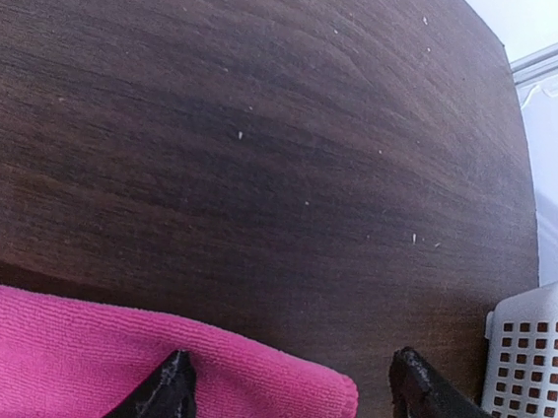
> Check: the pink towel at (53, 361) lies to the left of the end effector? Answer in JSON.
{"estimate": true}
